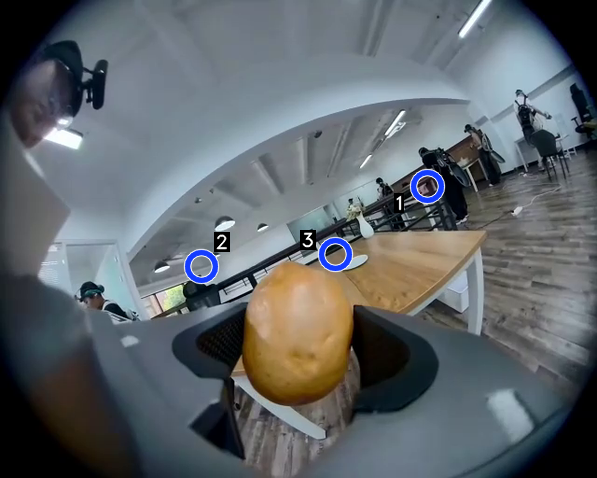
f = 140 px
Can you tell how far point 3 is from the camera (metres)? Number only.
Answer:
1.18
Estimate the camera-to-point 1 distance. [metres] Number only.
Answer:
1.52
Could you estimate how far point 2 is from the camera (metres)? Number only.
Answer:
5.53
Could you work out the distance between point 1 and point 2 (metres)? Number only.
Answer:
7.75
